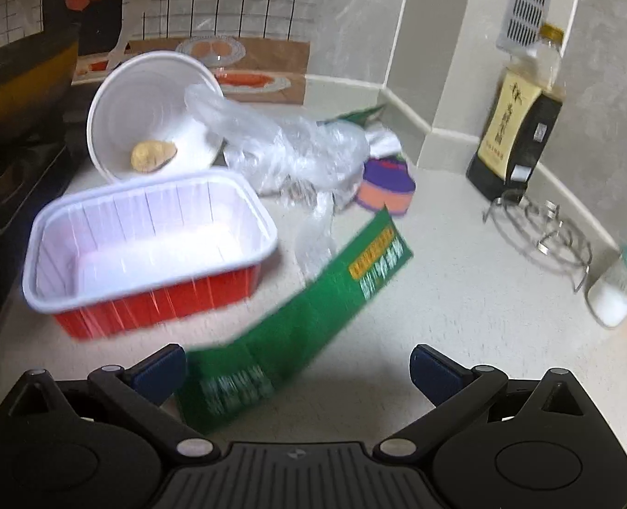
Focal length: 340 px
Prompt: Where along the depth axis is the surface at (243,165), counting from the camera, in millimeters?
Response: 323 mm

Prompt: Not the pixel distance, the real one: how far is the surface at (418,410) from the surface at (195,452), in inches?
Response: 7.7 in

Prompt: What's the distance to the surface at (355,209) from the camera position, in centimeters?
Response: 36.8 cm

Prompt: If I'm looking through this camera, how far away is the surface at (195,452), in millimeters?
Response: 53 mm

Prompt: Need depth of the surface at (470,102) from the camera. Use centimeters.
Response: 42.3 cm

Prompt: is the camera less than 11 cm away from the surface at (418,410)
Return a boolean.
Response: false

